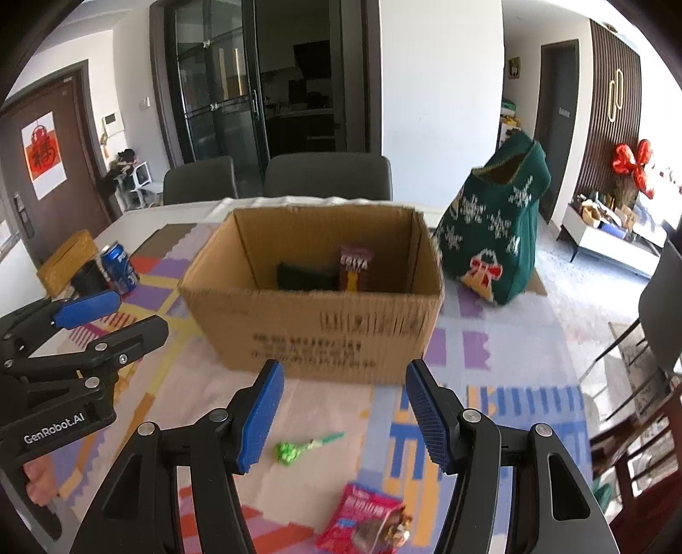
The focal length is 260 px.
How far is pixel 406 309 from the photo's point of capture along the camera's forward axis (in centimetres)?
18.8

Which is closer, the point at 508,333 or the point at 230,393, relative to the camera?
the point at 230,393

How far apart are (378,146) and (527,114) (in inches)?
110.38

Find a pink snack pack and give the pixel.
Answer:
[366, 526]

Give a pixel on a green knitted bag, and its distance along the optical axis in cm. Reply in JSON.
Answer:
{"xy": [496, 238], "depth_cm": 30.9}

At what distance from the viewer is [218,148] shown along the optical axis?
148.0 cm

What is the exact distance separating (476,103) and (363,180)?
87.6cm

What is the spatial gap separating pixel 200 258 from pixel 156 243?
1.659 feet

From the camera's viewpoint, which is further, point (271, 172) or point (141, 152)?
point (141, 152)

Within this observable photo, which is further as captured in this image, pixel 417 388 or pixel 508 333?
pixel 508 333

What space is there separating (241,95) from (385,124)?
929 millimetres

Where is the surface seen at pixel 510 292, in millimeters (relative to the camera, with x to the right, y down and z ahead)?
(240, -2, 326)

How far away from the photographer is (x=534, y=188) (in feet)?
0.87

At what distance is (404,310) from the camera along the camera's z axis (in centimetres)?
18.8

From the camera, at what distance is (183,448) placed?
0.06 meters

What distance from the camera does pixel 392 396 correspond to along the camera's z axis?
27.8 cm

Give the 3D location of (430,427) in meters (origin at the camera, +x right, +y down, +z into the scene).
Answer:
(0.030, 0.047, 0.081)

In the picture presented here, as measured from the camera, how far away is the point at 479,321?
347mm

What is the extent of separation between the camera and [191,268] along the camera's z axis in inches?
8.74
